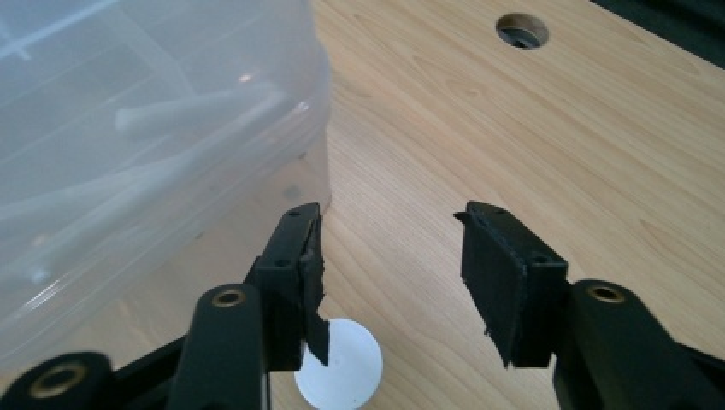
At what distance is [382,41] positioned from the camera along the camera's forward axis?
1.106 ft

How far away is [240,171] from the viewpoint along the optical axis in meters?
0.156

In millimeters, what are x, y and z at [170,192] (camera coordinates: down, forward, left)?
(-5, 139, 72)

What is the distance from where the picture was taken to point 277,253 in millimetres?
79

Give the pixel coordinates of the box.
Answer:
(129,128)

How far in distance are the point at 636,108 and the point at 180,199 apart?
1.141 ft

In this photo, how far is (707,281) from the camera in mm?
239

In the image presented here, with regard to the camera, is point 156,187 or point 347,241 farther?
point 347,241

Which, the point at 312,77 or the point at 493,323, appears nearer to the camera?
the point at 493,323

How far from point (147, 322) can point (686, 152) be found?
40.1cm

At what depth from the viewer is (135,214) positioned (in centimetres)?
13.4

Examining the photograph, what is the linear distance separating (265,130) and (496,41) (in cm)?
27.5

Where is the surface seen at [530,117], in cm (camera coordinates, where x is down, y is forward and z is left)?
(-7.1, 29.9, -13.7)

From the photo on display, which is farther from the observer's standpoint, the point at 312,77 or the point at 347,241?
the point at 347,241

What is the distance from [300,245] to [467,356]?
0.571 feet

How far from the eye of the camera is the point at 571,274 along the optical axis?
0.240m

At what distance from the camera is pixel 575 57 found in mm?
331

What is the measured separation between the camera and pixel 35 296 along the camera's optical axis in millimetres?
122
